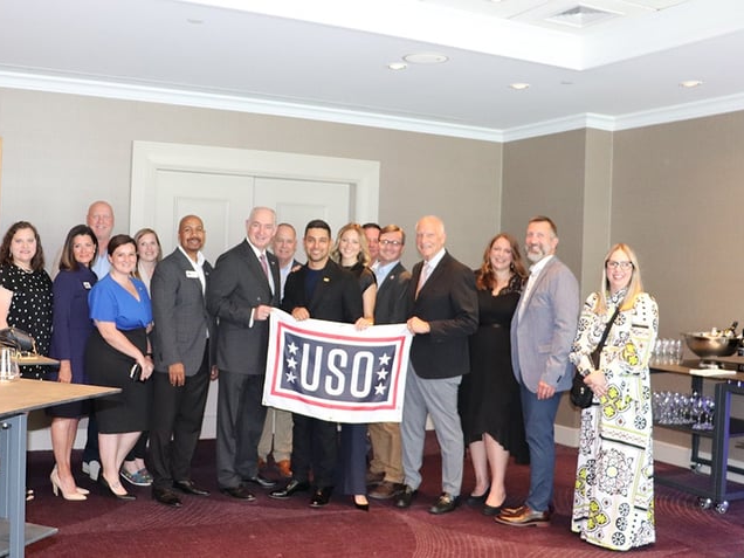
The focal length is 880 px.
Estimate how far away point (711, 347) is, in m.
5.938
